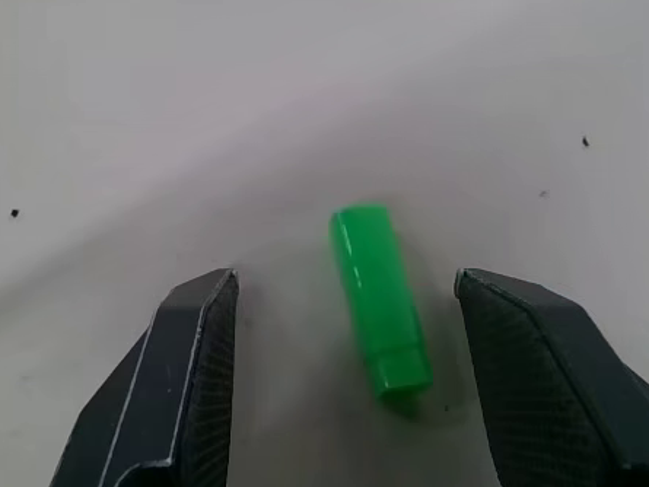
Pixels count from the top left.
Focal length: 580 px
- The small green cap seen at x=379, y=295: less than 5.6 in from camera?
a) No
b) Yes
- b
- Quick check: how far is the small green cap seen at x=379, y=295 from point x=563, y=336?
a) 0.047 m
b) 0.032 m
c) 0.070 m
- b
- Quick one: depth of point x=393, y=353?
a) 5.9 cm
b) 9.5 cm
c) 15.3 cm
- b
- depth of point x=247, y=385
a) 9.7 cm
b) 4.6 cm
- a
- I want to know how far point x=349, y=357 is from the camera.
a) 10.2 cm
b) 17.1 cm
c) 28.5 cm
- a
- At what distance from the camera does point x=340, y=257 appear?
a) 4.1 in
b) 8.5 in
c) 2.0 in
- a
